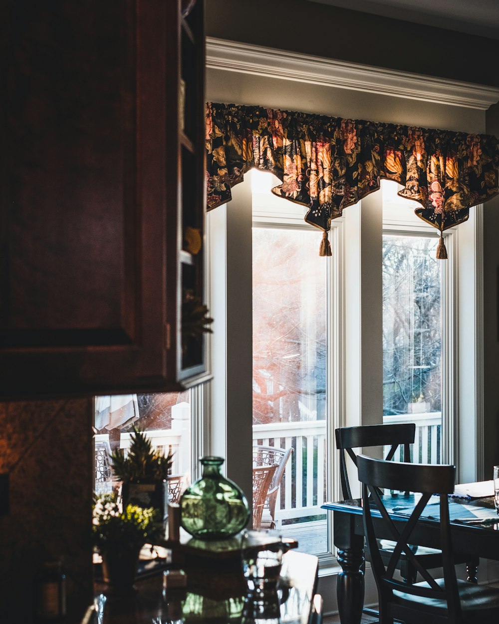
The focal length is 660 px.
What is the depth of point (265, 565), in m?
1.54
